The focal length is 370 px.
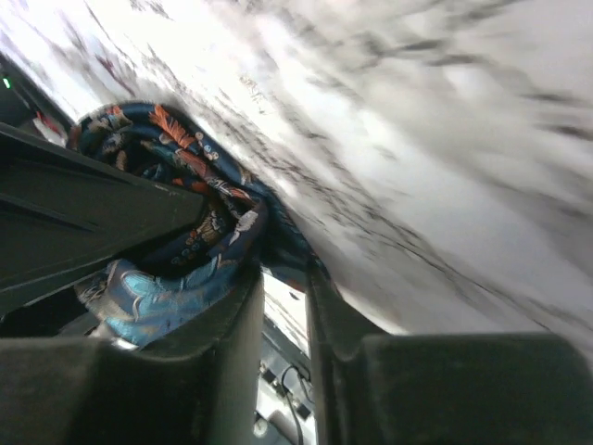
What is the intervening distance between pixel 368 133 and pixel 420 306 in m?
0.061

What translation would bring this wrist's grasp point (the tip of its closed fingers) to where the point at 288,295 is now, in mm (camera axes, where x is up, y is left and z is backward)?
(-23, 0, -72)

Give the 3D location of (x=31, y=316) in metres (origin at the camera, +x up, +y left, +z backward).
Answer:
(-0.038, 0.110, -0.148)

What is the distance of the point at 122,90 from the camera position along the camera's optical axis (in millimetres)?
174

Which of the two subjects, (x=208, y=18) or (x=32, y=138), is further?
(x=32, y=138)

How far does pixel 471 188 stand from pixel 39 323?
167 mm

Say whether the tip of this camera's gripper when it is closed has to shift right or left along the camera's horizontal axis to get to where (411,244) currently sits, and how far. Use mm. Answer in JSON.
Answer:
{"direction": "right", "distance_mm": 34}

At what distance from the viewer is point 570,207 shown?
0.054 metres

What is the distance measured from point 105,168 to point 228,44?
76 millimetres

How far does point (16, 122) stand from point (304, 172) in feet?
1.688

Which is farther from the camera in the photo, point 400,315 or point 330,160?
point 400,315

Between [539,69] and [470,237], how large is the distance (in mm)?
37

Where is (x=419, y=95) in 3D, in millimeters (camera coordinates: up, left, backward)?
(21, -20, -60)

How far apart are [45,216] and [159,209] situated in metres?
0.037

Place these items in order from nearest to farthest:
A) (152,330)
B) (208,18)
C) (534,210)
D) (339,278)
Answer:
(534,210), (208,18), (152,330), (339,278)

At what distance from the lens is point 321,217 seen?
0.116 metres

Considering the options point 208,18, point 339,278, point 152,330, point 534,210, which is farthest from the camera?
point 339,278

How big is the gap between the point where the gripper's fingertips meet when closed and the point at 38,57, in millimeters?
272

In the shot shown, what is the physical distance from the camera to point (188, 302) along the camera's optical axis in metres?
0.117

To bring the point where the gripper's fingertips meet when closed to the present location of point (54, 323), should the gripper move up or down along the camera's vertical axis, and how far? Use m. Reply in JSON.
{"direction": "down", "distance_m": 0.021}

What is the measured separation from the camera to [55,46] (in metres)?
0.211

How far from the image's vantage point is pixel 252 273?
5.39 inches

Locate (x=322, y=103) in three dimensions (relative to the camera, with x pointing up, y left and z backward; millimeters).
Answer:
(26, -5, -78)

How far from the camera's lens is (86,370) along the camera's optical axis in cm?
3.9

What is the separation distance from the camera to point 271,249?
15.8 cm

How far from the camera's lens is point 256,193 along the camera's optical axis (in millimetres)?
135

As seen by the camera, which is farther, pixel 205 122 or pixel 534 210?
pixel 205 122
